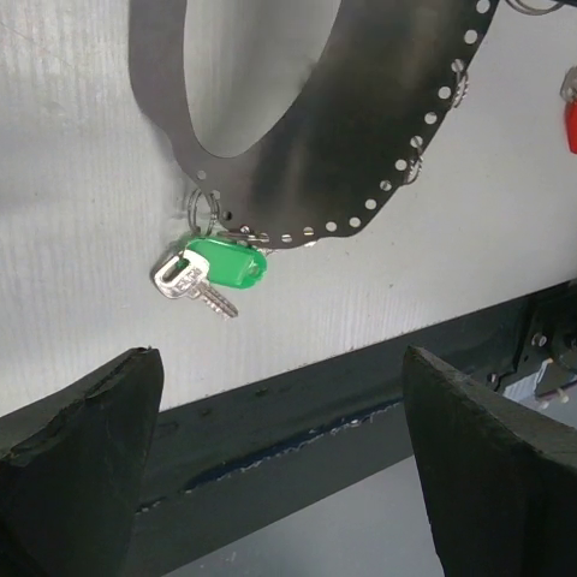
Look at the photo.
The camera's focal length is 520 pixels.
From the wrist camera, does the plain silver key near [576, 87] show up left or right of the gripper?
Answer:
right
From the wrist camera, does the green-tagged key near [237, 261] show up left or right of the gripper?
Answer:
left
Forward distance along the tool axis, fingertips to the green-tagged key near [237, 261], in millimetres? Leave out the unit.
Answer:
89
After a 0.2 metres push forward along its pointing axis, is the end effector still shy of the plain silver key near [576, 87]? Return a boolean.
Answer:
True
